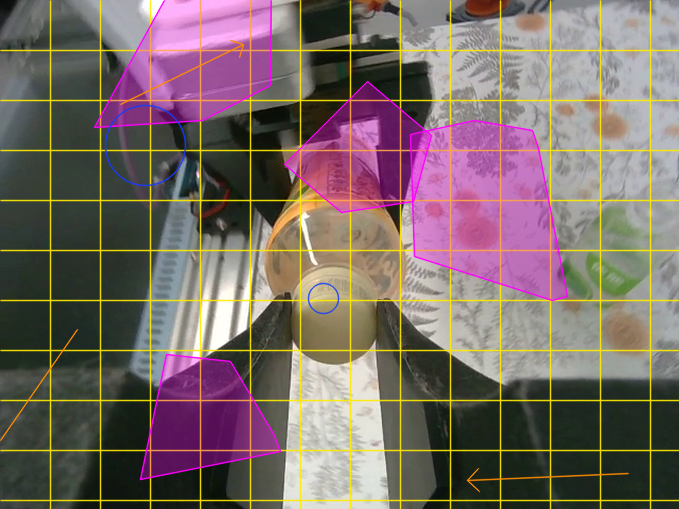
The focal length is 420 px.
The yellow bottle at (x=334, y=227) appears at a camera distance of 173 millimeters.
